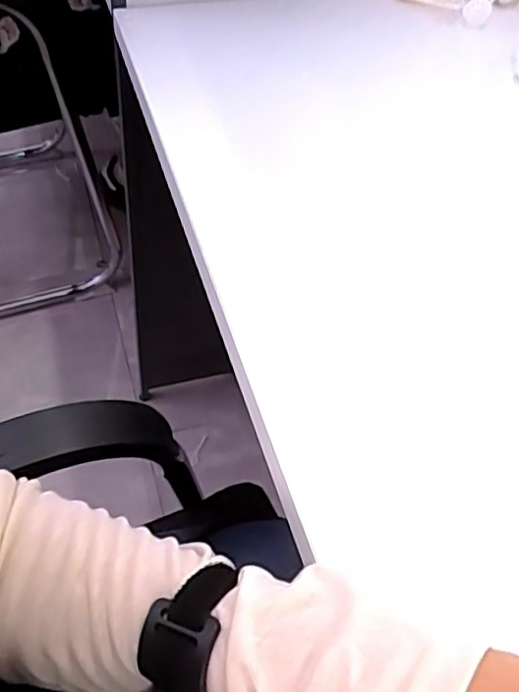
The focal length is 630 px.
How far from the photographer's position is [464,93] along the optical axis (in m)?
0.585

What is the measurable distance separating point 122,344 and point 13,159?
66.9cm

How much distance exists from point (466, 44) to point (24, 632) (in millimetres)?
622

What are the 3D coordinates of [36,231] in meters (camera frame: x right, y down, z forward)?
(-0.583, -0.299, 1.582)

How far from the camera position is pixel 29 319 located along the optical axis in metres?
1.328

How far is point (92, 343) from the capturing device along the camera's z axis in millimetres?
1371

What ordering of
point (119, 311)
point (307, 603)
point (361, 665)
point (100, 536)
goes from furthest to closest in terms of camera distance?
point (119, 311), point (100, 536), point (307, 603), point (361, 665)

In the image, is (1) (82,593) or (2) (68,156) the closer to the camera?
(1) (82,593)

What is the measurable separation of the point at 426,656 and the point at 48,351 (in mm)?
1227

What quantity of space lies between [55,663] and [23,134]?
1499 millimetres

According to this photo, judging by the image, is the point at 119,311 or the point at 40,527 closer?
the point at 40,527

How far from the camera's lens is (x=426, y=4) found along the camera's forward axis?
67.3 cm

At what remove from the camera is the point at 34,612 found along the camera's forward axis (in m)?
0.294

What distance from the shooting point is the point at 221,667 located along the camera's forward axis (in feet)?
0.839

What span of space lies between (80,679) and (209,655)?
75mm

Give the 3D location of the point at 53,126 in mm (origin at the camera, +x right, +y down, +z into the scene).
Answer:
(-536, -569, 1569)

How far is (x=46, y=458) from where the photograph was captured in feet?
1.357

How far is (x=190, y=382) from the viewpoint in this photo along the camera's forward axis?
3.992 feet

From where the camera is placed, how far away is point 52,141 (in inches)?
64.23

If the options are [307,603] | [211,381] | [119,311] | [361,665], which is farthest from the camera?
[119,311]

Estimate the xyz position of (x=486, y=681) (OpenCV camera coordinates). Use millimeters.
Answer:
(81, 121, 236)

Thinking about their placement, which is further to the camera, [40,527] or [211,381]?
[211,381]

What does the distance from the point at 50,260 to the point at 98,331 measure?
311 mm
